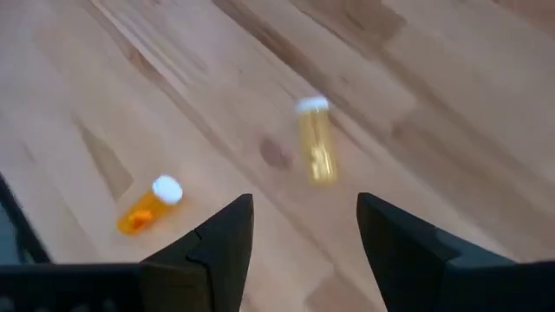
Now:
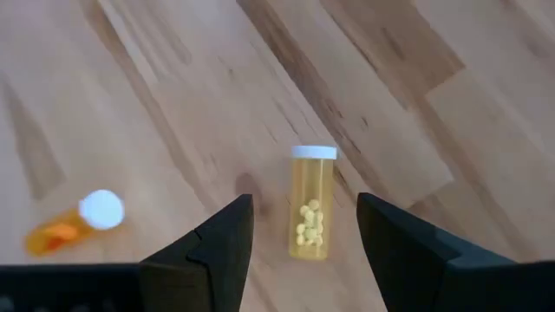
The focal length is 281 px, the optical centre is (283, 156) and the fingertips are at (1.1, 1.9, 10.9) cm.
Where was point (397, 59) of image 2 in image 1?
[359, 30]
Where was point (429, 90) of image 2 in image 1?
[385, 42]
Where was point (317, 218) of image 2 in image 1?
[325, 155]
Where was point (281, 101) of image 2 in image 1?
[280, 80]
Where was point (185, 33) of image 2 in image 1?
[198, 50]
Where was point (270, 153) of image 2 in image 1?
[280, 120]
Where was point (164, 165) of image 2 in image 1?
[204, 148]
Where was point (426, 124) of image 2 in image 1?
[388, 67]
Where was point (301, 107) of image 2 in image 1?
[296, 81]
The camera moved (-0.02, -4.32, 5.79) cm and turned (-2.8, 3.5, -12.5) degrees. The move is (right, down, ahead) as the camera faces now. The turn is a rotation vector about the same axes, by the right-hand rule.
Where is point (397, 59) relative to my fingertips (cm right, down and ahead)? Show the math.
Match in image 1: (359, 30)
Lens distortion: small
Without the rotation = (359, 30) rotated by (2.8, -3.5, 12.5) degrees = (369, 33)
Parallax in x = 369 − 397 = -28 px
Pixels from centre = 369 − 283 = 86 px
Depth = (focal length × move right − pixels from centre × move ahead) ÷ parallax = (281 × (-0.02) − 86 × 5.79) ÷ (-28) = (-5.62 − 497.94) ÷ (-28) = -503.56 ÷ (-28) = 18.0 cm
Right of the camera = (x − centre x) × depth ÷ focal length = (397 − 283) × 18.0 ÷ 281 = 7.3 cm
Down from the camera = (y − centre y) × depth ÷ focal length = (59 − 156) × 18.0 ÷ 281 = -6.2 cm
From the fingertips = (right, down, depth) − fingertips = (7.3, -6.2, 18.0) − (1.1, 1.9, 10.9) = (6.2, -8.1, 7.1) cm
Between the fingers? no
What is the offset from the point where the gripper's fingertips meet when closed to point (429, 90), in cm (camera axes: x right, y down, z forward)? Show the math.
Match in image 1: (385, 42)
Lens distortion: small
Without the rotation = (385, 42) rotated by (2.8, -3.5, 12.5) degrees = (391, 52)
Parallax in x = 391 − 429 = -38 px
Pixels from centre = 391 − 283 = 108 px
Depth = (focal length × move right − pixels from centre × move ahead) ÷ parallax = (281 × (-0.02) − 108 × 5.79) ÷ (-38) = (-5.62 − 625.32) ÷ (-38) = -630.94 ÷ (-38) = 16.6 cm
Right of the camera = (x − centre x) × depth ÷ focal length = (429 − 283) × 16.6 ÷ 281 = 8.6 cm
Down from the camera = (y − centre y) × depth ÷ focal length = (90 − 156) × 16.6 ÷ 281 = -3.9 cm
From the fingertips = (right, down, depth) − fingertips = (8.6, -3.9, 16.6) − (1.1, 1.9, 10.9) = (7.5, -5.8, 5.7) cm
Between the fingers? no
